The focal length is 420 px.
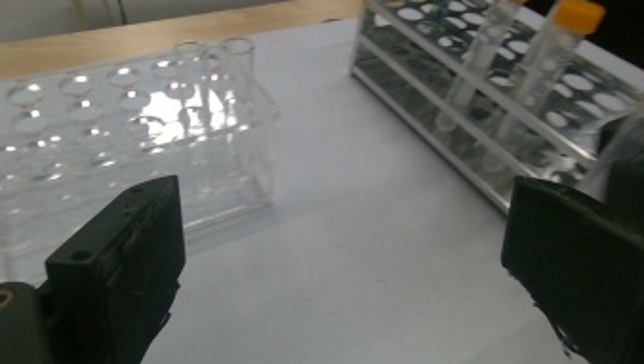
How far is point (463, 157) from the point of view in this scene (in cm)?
30.2

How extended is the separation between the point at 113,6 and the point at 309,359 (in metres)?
1.969

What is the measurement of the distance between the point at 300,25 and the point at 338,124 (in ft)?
0.690

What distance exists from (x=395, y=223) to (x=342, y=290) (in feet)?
0.208

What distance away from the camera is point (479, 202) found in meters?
0.295

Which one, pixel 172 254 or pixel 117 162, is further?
pixel 117 162

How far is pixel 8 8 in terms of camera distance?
1750 millimetres

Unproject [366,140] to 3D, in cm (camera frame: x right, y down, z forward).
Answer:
(3.5, -3.3, 32.7)

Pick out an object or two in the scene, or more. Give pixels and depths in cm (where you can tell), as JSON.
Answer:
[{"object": "metal rack", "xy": [431, 35], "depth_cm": 30.4}, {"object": "empty clear plastic rack", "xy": [98, 145]}]

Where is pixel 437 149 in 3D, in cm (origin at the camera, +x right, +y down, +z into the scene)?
(8.7, -2.4, 32.0)

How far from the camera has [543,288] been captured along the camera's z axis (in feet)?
0.296

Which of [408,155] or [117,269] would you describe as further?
[408,155]

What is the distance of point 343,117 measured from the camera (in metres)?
0.343

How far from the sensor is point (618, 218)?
77mm

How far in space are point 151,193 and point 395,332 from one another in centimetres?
17.0

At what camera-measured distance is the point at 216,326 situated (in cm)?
20.5

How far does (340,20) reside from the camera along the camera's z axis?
1.683ft

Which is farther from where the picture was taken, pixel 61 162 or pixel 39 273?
pixel 39 273
